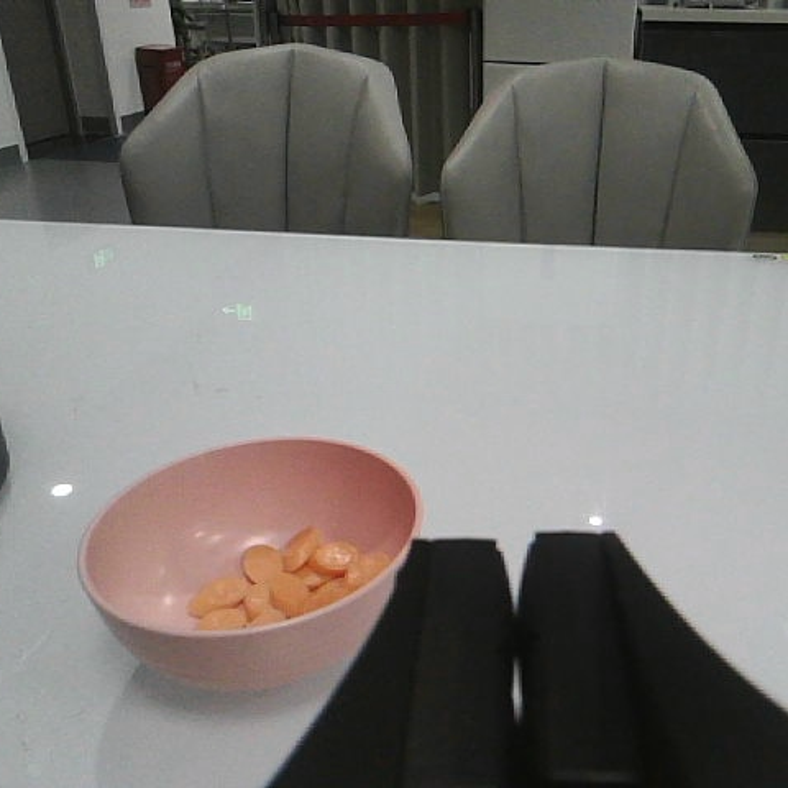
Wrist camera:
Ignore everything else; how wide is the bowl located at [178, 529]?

I'd say 4.9 in.

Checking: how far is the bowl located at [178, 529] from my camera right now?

14.5 in.

